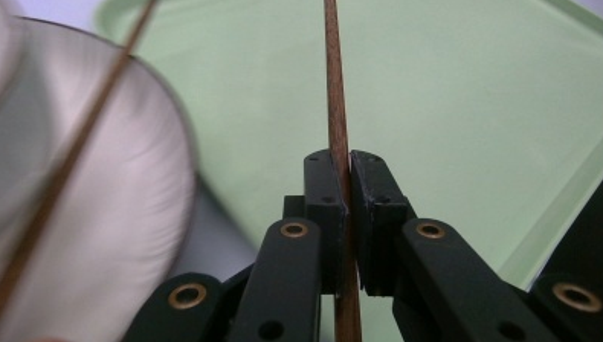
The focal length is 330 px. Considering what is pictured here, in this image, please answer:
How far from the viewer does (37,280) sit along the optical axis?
0.396ft

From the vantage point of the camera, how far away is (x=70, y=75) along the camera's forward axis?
0.161m

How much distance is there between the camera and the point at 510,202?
18.1cm

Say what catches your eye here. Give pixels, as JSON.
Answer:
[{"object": "chopstick", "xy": [336, 106]}]

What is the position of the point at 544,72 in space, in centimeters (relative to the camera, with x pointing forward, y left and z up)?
(25.6, -19.2, 7.8)

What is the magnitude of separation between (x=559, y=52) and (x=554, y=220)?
0.592 feet

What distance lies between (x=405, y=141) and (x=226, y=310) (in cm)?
15.8

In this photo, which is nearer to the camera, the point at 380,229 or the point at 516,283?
the point at 380,229

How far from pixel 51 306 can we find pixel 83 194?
45 millimetres

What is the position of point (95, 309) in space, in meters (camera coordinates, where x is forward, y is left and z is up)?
(0.115, 0.072, -0.048)

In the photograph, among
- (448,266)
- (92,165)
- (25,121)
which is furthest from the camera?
(92,165)

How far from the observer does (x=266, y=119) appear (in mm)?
184

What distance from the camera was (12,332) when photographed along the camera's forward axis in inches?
4.38

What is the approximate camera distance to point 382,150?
0.613 ft

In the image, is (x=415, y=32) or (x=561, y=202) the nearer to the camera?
(x=561, y=202)

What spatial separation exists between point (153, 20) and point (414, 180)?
18.7 cm

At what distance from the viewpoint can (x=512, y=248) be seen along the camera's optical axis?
16.6 centimetres

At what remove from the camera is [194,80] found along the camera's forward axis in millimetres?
191
